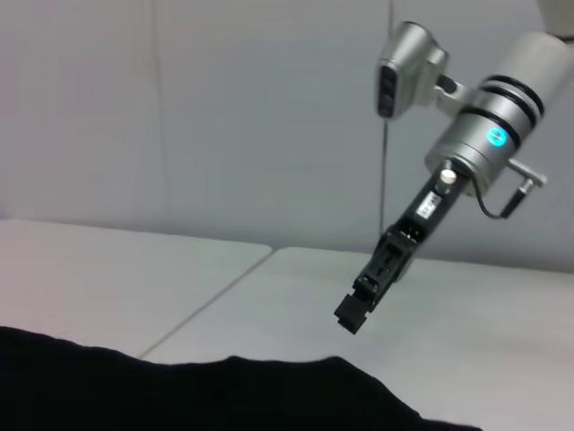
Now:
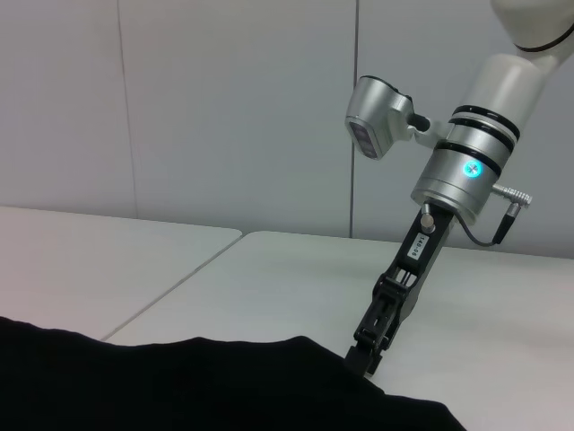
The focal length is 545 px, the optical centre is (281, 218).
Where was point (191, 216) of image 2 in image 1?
[222, 232]
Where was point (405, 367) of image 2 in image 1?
[441, 389]
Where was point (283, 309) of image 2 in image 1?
[316, 327]
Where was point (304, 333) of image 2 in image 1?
[338, 353]
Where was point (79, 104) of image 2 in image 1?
[114, 123]
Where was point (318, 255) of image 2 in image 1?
[349, 272]
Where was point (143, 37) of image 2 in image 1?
[175, 58]
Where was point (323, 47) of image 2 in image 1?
[353, 65]
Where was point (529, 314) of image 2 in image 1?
[566, 335]
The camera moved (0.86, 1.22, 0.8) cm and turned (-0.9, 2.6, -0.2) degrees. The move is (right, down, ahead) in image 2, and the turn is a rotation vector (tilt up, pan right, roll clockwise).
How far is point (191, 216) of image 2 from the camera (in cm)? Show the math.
Match in image 1: (222, 232)
Lens distortion: small
Without the rotation = (222, 232) rotated by (0.9, -2.6, 0.2) degrees = (197, 223)
Parallax in y = 223 - 216 = 7 px, too small to triangulate
Depth by eye: about 95.0 cm
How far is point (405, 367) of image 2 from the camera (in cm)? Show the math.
Match in image 1: (441, 389)
Lens distortion: small
Without the rotation = (441, 389) rotated by (0.9, -2.6, 0.2) degrees = (413, 378)
Parallax in y = 378 - 367 = 11 px
Pixels from centre = 378 - 218 = 160 px
Depth = (focal length * move down - pixels from centre * move ahead) / parallax = (545 * 1.22 - 160 * 0.8) / 11 = (664.9 - 128) / 11 = 536.9 / 11 = 48.8 cm
